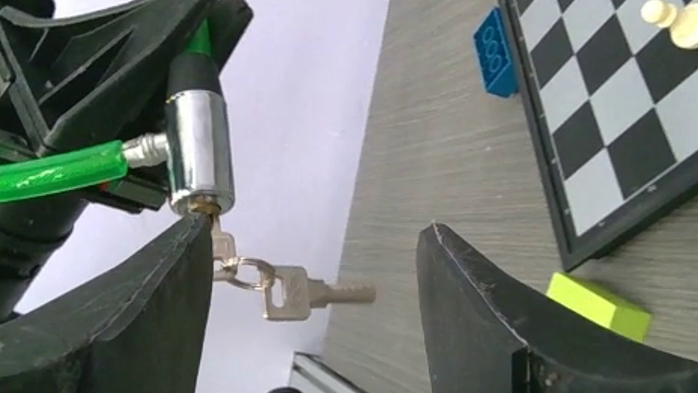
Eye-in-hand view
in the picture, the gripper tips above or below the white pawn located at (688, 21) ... below
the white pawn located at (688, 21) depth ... 298 millimetres
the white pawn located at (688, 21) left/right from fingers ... right 169 millimetres
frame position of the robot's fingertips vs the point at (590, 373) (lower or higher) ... higher
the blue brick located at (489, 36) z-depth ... 490 millimetres
